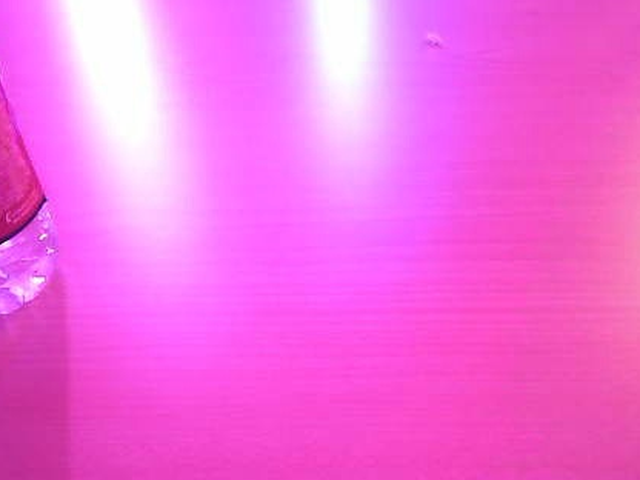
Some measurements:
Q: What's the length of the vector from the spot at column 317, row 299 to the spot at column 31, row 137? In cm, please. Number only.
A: 22.5
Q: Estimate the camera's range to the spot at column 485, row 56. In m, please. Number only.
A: 0.486
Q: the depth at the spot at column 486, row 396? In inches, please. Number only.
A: 9.9
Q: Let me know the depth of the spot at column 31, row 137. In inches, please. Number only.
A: 16.3
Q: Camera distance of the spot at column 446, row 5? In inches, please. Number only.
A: 22.2
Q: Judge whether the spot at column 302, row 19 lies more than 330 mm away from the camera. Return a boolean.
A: True
